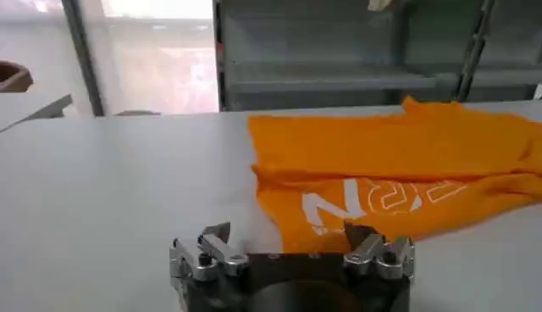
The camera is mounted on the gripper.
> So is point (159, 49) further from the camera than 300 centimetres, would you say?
no
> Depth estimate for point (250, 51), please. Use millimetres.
The distance between the lens and point (250, 51) is 1343 millimetres.
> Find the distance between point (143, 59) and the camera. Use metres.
Along the camera's viewing axis, point (143, 59) is 1.474 metres out.
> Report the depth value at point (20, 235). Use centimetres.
In camera coordinates, point (20, 235) has a depth of 23.5 centimetres.
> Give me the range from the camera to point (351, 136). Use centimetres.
Point (351, 136) lies at roughly 44.2 centimetres from the camera.
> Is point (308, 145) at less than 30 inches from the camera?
yes
